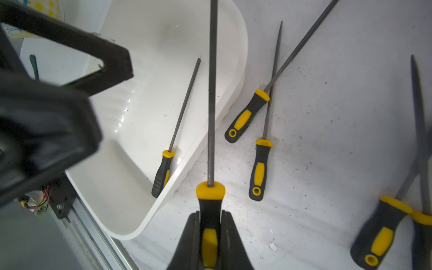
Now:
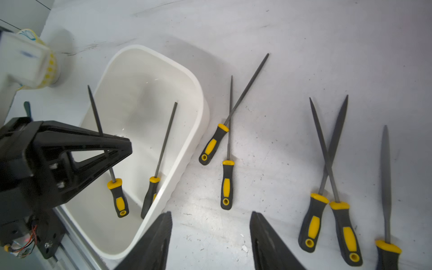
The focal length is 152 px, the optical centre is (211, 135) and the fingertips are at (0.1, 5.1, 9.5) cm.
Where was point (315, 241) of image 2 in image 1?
[381, 259]
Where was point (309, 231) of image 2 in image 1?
[373, 245]
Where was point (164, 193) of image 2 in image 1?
[181, 172]
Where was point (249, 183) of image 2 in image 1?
[289, 172]
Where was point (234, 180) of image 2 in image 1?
[269, 166]
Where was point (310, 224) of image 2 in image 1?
[376, 237]
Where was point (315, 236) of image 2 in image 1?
[382, 253]
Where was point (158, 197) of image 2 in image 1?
[175, 176]
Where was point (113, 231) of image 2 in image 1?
[122, 206]
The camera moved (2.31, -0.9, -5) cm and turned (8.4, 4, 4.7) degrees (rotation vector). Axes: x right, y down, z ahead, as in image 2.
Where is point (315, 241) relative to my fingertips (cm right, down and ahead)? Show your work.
Match in image 1: (381, 259)
Lens distortion: small
With the camera's turn undone = (381, 259) rotated by (-8.4, -4, -4.7) degrees = (389, 273)
Disparity in x = 389 - 315 = 74 px
Pixels from centre = 389 - 211 = 178 px
Depth = (focal length · move right - pixels from centre · move ahead) / disparity = (152 · 2.31 - 178 · (-5)) / 74 = (351.12 - (-890)) / 74 = 1241.12 / 74 = 16.8 cm
Right of the camera ≈ 11.6 cm
Down from the camera ≈ 11.0 cm
Offset = (right, down, depth) - fingertips = (11.6, 11.0, 16.8) - (0.1, 5.1, 9.5) = (11.5, 5.9, 7.3) cm
Between the fingers? no
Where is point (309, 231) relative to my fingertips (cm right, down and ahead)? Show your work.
Match in image 1: (373, 245)
Lens distortion: small
With the camera's turn undone = (373, 245) rotated by (-8.4, -4, -4.7) degrees = (378, 258)
Disparity in x = 378 - 309 = 69 px
Pixels from centre = 378 - 211 = 167 px
Depth = (focal length · move right - pixels from centre · move ahead) / disparity = (152 · 2.31 - 167 · (-5)) / 69 = (351.12 - (-835)) / 69 = 1186.12 / 69 = 17.2 cm
Right of the camera ≈ 11.1 cm
Down from the camera ≈ 10.3 cm
Offset = (right, down, depth) - fingertips = (11.1, 10.3, 17.2) - (0.1, 5.1, 9.5) = (11.0, 5.2, 7.7) cm
Between the fingers? no
